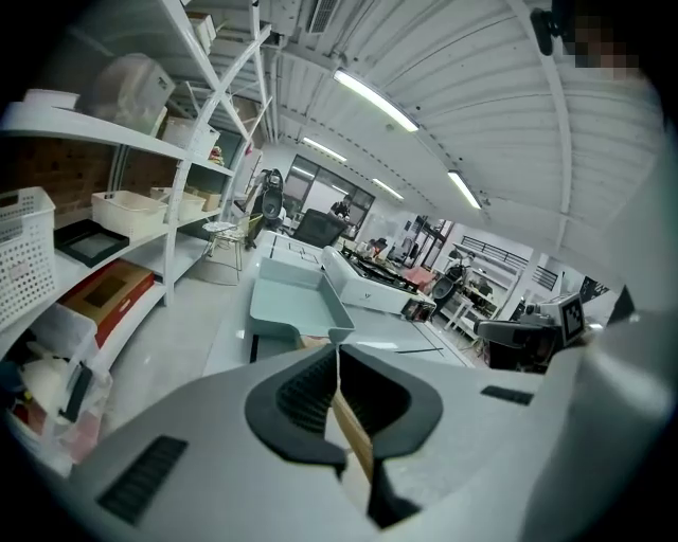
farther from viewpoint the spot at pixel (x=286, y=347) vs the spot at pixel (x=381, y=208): spot at pixel (x=381, y=208)
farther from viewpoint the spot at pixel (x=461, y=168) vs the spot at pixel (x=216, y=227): spot at pixel (x=461, y=168)
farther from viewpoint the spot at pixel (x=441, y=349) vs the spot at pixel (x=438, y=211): spot at pixel (x=438, y=211)
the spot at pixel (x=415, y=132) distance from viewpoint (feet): 6
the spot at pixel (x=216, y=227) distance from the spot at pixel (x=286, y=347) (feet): 5
